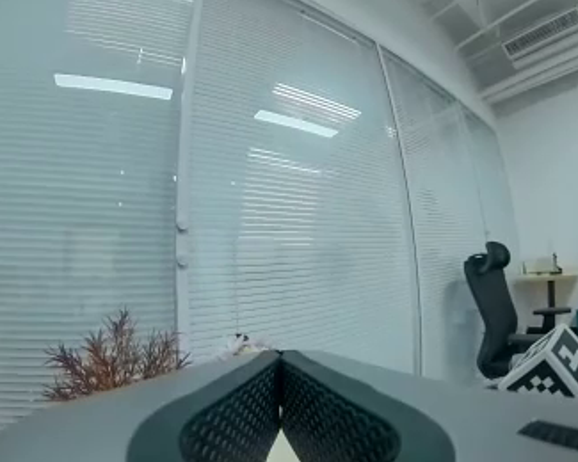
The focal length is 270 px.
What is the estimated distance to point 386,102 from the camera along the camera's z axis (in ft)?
4.381

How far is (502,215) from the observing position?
86.70 inches

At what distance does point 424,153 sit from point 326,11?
3.165ft

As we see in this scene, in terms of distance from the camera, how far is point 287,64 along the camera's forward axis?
0.987 metres

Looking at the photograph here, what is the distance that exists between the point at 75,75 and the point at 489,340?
208.8 cm

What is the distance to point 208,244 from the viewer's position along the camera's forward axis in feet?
2.403

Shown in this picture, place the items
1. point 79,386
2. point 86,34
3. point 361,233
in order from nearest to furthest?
point 79,386 → point 86,34 → point 361,233

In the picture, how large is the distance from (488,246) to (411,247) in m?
0.536

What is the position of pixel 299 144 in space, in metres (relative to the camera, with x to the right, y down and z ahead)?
(0.041, -0.317, 0.956)

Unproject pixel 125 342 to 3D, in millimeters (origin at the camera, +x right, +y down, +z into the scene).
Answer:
(-272, 189, 388)

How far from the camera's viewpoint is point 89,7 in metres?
0.581

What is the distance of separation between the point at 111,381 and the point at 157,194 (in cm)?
50.4

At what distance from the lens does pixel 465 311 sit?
1.515m

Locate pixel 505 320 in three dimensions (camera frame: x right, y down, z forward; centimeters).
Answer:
(125.2, 52.4, 128.4)

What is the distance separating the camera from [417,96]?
1.558 meters

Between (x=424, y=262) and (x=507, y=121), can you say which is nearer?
(x=424, y=262)

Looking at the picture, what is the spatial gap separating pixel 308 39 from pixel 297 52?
13.4cm

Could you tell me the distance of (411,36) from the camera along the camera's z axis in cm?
176.2

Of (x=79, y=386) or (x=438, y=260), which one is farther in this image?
(x=438, y=260)

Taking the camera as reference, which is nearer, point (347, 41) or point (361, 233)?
point (361, 233)

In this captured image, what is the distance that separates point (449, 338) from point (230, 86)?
1.668 m

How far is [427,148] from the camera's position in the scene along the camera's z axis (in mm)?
1500

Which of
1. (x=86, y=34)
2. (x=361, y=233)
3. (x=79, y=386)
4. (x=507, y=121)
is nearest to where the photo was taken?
(x=79, y=386)
